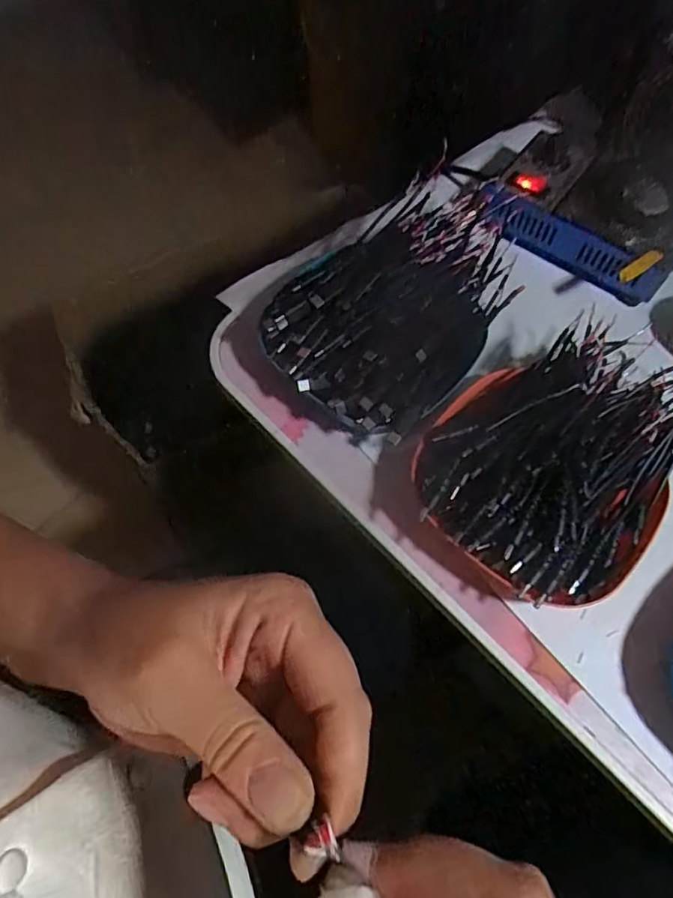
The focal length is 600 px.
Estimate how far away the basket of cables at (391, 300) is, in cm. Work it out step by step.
Edge pixels: (284, 376), (498, 183)
Real span: about 20.1 cm
Span in pixels = sqrt((498 - 284)^2 + (376 - 183)^2) = 288 px
Depth = focal length * real span / span in pixels = 600 * 20.1 / 288 = 41.9 cm
